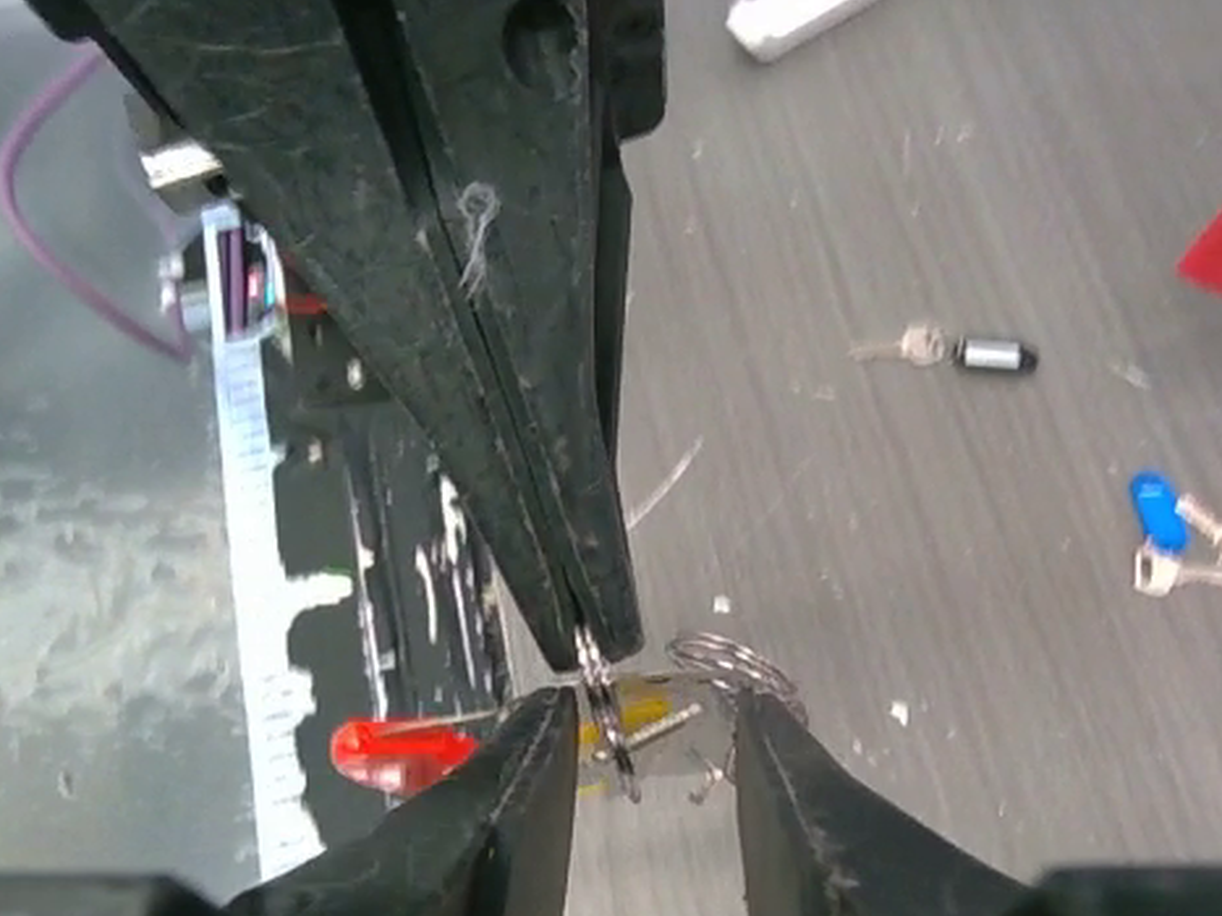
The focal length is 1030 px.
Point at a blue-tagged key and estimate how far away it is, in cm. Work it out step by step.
Location: (1150, 490)
Edges: (1148, 473), (1172, 553)
Size in the image = sqrt((1172 - 1148)^2 + (553 - 473)^2) = 84 px
Physical size ≈ 4.6 cm
Distance from the camera = focal length * physical size / size in the image = 1030 * 4.6 / 84 = 56.4 cm
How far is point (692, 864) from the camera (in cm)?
50.2
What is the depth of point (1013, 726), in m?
0.520
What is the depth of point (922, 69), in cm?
65.0
